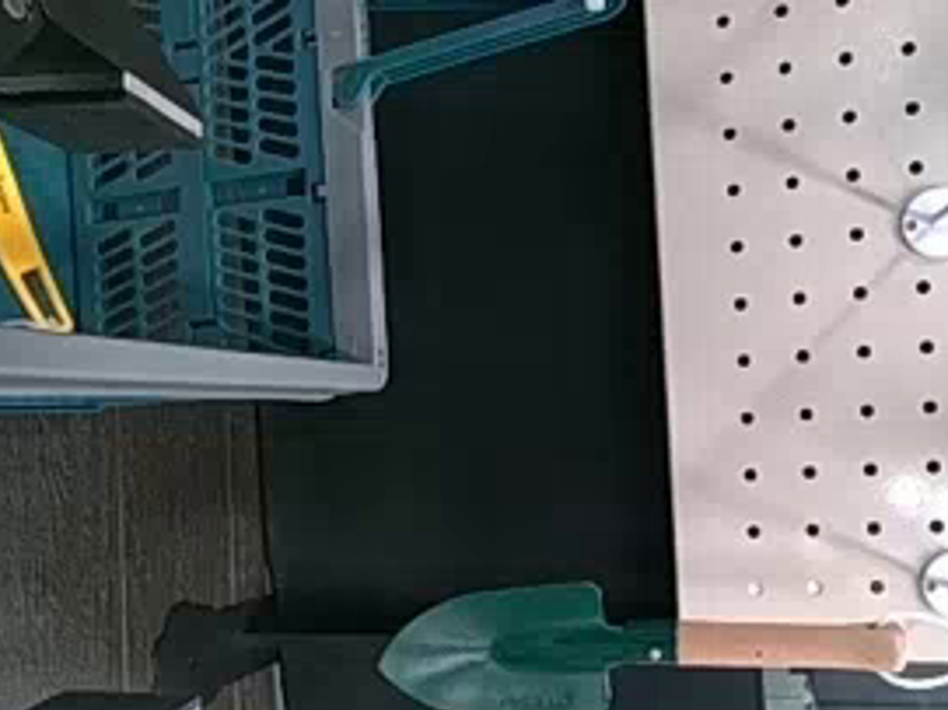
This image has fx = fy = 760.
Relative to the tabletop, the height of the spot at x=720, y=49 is 0.8 in.
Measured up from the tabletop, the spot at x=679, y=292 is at 0.9 in.
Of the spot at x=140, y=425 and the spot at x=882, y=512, the spot at x=140, y=425 is higher.
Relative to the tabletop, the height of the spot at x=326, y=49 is 5.1 in.
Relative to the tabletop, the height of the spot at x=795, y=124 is 0.9 in.
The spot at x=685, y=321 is 1.0 in above the tabletop.
